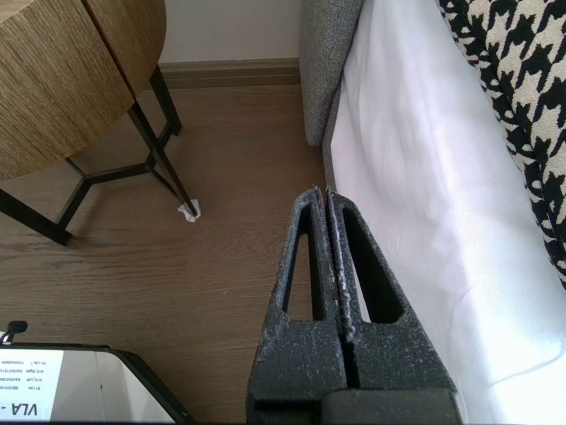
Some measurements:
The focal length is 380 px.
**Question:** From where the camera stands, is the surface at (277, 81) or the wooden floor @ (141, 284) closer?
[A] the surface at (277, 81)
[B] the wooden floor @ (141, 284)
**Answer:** [B]

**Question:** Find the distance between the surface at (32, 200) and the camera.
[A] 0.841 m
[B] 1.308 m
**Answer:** [A]

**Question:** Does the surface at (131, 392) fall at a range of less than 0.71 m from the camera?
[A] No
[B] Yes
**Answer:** [B]

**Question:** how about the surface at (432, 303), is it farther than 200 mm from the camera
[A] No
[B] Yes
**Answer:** [B]

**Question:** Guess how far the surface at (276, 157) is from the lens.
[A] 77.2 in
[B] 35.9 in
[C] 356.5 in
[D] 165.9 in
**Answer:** [B]

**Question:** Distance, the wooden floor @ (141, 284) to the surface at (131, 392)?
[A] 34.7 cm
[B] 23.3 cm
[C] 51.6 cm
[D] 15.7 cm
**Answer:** [A]

